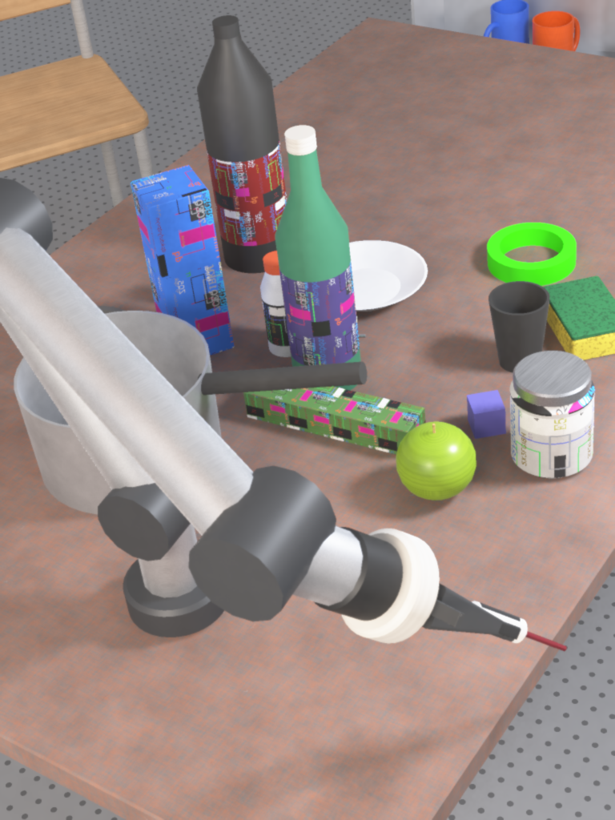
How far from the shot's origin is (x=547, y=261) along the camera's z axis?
1.698 meters

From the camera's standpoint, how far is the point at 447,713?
1.215 m

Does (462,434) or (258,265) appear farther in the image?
(258,265)

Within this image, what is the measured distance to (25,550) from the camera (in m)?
1.429

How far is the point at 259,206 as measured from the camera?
1.731 meters

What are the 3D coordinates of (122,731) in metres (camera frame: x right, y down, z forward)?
(-0.158, 0.275, 1.235)

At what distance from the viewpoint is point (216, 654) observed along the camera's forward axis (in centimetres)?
129.4

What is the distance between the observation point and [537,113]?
2.043m

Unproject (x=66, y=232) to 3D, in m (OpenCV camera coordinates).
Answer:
(-0.617, -0.455, 3.696)

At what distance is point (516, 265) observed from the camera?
169.8cm

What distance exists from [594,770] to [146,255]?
1.139 meters

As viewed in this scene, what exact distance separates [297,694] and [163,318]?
1.529ft

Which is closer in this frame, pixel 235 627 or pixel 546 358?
pixel 235 627

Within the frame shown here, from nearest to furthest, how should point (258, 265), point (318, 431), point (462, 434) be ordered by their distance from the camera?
point (462, 434), point (318, 431), point (258, 265)

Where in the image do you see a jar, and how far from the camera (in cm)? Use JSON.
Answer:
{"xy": [552, 414], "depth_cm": 137.7}

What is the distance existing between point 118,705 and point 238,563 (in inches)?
14.52

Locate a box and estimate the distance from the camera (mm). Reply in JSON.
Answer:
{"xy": [183, 252], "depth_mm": 1569}

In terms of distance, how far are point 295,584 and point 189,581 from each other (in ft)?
1.168

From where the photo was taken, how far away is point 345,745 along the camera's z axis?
3.934 ft
